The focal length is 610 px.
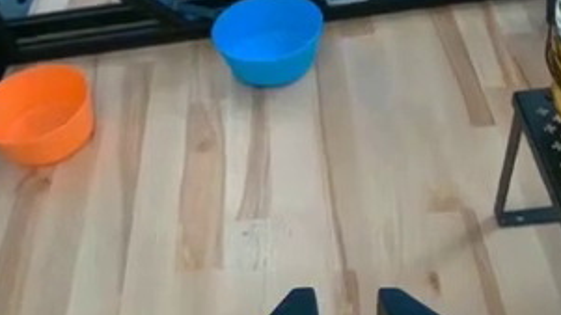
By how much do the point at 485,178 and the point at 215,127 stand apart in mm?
271

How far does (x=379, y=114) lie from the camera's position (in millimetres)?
612

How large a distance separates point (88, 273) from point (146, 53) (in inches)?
12.09

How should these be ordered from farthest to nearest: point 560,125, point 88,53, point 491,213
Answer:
1. point 88,53
2. point 491,213
3. point 560,125

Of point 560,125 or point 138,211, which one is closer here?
point 560,125

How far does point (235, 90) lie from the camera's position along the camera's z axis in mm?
667

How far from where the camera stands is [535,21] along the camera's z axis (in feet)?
2.233

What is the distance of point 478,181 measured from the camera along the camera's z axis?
1.760 feet

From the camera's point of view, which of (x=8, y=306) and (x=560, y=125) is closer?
(x=560, y=125)

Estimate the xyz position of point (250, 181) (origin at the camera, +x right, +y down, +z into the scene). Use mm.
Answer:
(-28, 24, 574)

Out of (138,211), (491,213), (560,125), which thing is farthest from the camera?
(138,211)

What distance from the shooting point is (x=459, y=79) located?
633mm

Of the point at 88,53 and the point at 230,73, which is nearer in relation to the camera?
the point at 230,73

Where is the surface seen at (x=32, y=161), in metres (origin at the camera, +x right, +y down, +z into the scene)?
(-0.248, 0.005, 0.618)

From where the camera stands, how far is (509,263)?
0.474 m

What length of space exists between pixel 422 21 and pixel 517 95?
313mm

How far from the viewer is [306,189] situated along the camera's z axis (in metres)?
0.559

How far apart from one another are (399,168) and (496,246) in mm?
117

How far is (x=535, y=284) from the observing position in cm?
45.9

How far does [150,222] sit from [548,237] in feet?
1.138

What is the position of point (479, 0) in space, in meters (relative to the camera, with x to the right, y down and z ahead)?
(0.233, -0.181, 0.719)

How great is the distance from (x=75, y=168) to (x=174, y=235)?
14.7 centimetres

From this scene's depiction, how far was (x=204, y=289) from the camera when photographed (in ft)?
1.635
